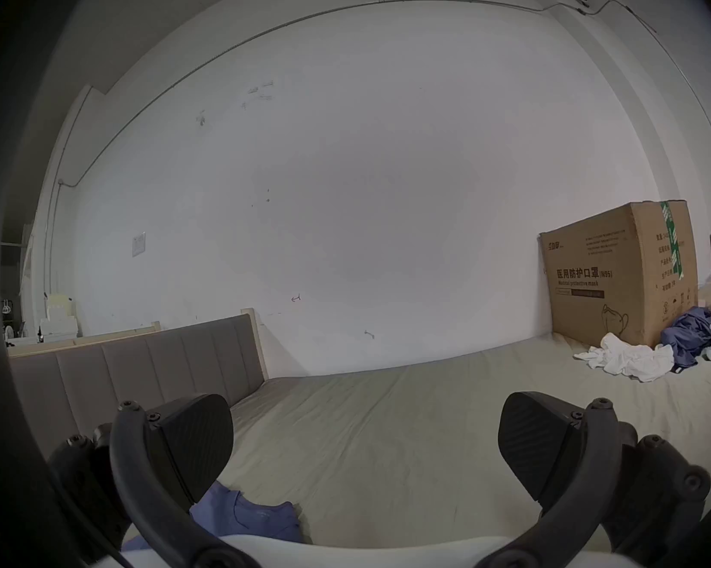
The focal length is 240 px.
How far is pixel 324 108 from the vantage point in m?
1.160

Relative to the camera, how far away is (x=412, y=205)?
1.085 m

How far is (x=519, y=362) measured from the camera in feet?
2.485

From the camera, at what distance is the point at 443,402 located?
25.58 inches

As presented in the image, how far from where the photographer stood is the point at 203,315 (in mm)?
1314

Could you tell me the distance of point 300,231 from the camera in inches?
46.77

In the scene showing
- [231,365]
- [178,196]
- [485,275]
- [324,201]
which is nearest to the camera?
[231,365]

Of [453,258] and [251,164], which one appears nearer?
[453,258]

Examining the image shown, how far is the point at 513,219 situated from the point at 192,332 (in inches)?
58.11

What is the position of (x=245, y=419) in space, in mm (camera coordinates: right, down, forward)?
(-387, 475, 714)

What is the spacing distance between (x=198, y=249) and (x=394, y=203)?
47.04 inches

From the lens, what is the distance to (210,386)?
78.5cm

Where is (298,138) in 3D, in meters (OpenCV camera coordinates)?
(-0.330, -0.809, 1.189)

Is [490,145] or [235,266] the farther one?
[235,266]

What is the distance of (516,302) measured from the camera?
39.35 inches

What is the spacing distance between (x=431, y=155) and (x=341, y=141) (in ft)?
1.566

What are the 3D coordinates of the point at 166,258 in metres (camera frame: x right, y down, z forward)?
(-1.335, -0.163, 1.383)

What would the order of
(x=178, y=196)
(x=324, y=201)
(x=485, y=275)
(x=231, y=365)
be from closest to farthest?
(x=231, y=365), (x=485, y=275), (x=324, y=201), (x=178, y=196)

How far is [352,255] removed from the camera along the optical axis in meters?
1.141

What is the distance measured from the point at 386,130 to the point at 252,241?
0.927m

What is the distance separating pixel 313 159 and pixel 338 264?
58.5cm

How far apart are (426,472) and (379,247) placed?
0.920 m
